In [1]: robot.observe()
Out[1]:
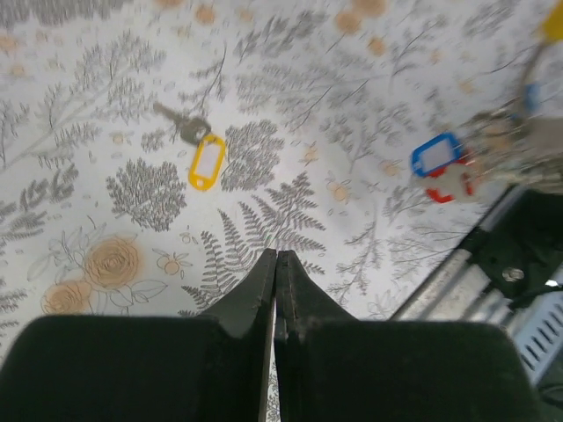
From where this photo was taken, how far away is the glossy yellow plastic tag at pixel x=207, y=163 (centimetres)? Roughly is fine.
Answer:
29cm
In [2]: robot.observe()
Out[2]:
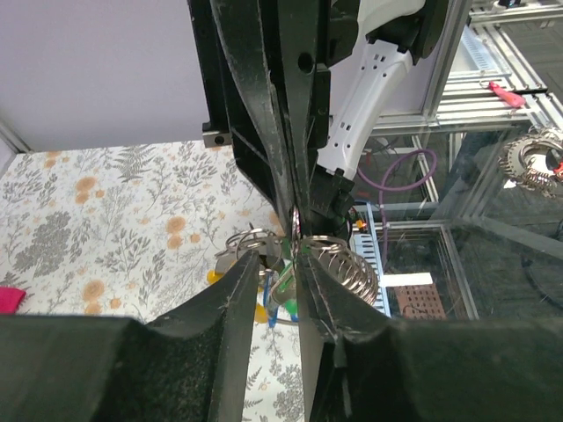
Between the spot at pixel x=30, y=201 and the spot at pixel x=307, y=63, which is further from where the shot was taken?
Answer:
the spot at pixel x=30, y=201
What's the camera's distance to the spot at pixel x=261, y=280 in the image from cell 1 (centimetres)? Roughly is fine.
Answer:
10cm
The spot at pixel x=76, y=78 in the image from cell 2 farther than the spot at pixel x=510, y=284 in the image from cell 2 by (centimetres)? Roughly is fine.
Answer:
21cm
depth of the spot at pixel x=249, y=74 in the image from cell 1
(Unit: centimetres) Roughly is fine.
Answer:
31cm
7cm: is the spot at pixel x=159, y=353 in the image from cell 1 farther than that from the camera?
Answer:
no
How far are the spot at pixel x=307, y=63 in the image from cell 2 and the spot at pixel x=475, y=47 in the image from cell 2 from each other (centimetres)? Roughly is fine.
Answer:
102cm
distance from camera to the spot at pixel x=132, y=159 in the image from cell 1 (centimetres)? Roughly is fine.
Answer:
28cm
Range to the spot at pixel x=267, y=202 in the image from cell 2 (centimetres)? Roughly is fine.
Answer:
68cm
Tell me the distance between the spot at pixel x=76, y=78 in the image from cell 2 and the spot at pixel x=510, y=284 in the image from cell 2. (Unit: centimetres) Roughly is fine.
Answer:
93cm
